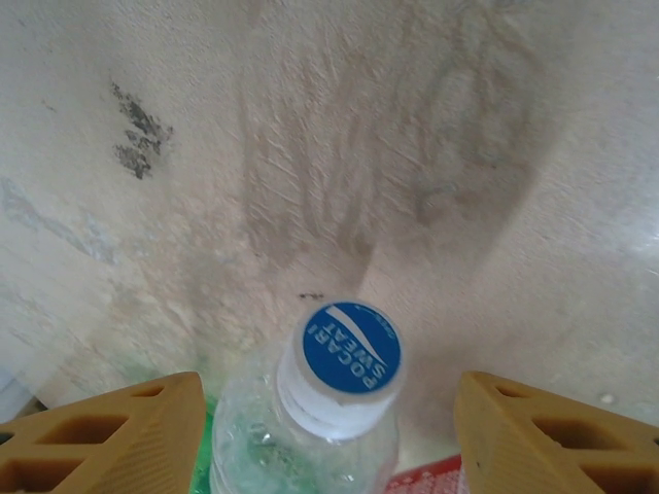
### Compute the left/right, up/down and forward/back components of the move to the blue-and-white cap @ (344, 361), in the hand frame. Measure in meters. Use signs: + is left and down and forward.
[-0.003, -0.009, 0.000]

